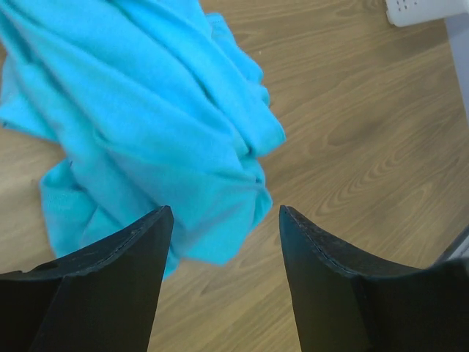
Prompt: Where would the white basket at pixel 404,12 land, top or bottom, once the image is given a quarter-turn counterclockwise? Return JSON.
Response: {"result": "top"}

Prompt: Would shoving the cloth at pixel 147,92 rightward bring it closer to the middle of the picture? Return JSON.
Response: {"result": "yes"}

